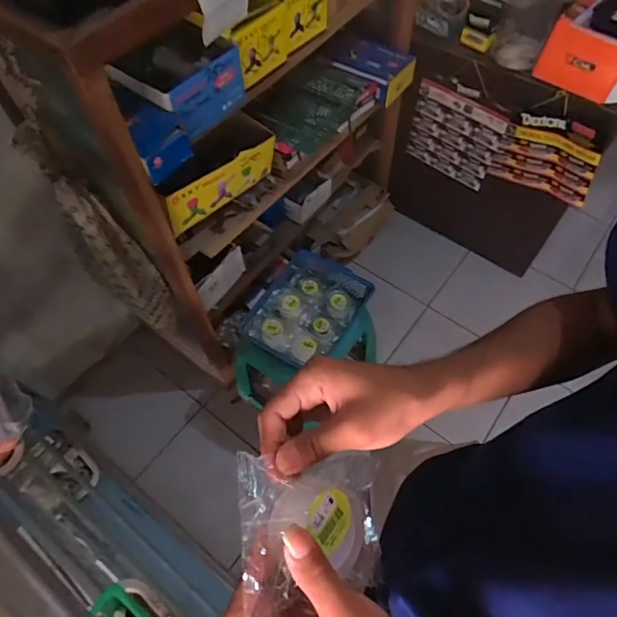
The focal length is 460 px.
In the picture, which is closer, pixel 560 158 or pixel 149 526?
pixel 149 526

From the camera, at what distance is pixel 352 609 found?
0.267 metres

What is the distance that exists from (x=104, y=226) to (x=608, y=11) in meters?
1.331

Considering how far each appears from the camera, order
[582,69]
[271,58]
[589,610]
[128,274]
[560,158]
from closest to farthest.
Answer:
[589,610], [271,58], [128,274], [582,69], [560,158]

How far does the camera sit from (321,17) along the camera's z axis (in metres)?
1.094

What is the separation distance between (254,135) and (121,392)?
1.097m

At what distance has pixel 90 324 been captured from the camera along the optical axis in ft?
5.237

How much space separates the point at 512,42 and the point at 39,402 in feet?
6.279

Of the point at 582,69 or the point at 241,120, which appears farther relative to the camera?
the point at 582,69

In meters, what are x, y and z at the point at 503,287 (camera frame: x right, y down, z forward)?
(0.839, -0.092, 1.995)

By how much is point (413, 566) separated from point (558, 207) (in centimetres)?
179.4

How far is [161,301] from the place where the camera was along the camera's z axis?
1.224 meters

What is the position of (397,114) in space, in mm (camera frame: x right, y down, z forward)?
(322, -707, 1691)

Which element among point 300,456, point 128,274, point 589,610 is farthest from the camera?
point 128,274

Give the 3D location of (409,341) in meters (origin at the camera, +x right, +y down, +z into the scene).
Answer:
(0.446, 0.145, 2.045)

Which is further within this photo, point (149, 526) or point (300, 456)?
point (149, 526)

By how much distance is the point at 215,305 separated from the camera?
4.525 ft

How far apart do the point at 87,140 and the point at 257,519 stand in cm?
80.2

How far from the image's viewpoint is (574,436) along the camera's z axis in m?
0.306

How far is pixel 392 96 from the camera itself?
1.474 m

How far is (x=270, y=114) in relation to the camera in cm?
118.3

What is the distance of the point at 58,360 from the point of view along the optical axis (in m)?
1.618

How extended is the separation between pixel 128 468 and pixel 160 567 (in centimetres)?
78.1
